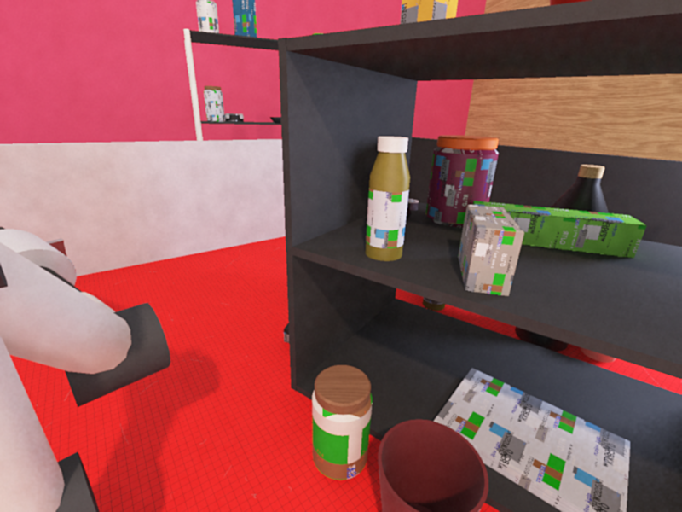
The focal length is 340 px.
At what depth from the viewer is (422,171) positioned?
1.164 metres

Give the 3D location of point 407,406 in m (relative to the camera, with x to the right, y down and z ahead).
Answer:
(0.089, 0.204, 0.460)

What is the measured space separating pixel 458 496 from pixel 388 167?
0.318 metres

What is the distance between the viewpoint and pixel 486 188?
48.0 centimetres

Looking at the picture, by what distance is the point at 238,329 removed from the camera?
2.065ft

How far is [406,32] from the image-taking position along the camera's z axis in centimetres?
26.3

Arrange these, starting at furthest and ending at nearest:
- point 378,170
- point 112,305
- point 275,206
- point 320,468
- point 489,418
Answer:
1. point 275,206
2. point 112,305
3. point 489,418
4. point 320,468
5. point 378,170

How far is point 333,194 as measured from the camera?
45.3 cm

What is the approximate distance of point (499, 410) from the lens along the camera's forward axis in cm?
43.9

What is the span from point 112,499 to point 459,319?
22.65 inches

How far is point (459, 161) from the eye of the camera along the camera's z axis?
462 mm

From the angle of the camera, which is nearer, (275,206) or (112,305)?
(112,305)

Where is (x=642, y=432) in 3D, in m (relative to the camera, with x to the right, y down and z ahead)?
(0.384, 0.224, 0.433)

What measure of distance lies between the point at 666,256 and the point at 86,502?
61.6 cm

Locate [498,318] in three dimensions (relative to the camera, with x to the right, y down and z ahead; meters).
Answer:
(0.134, 0.053, 0.290)

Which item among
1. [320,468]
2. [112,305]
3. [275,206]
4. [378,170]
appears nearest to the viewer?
[378,170]

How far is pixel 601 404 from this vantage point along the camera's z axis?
0.474m

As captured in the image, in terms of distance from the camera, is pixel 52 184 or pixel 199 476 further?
pixel 52 184

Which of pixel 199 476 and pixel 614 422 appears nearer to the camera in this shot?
pixel 199 476

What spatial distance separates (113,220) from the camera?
0.817 meters

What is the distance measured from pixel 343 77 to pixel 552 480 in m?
0.503

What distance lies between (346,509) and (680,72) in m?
0.606

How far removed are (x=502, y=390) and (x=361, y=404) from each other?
0.244 m
